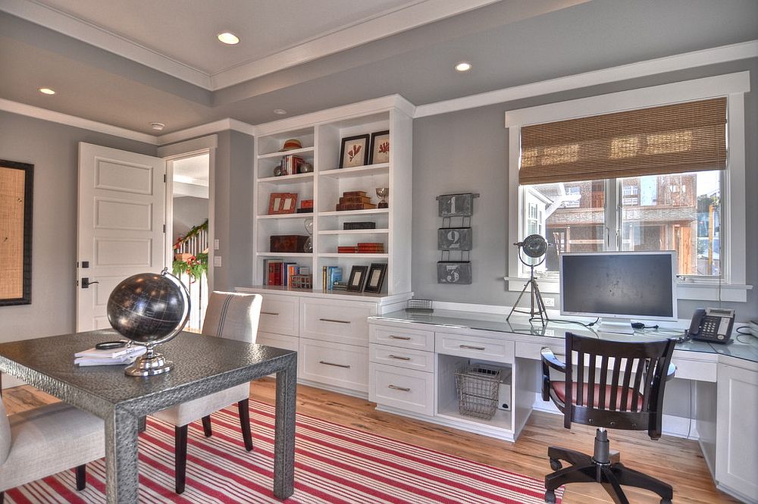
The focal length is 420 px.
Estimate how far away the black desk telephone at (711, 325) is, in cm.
230.7
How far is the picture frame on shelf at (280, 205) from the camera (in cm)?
434.0
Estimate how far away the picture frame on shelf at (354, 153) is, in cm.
389.3
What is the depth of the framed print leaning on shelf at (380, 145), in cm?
375.6
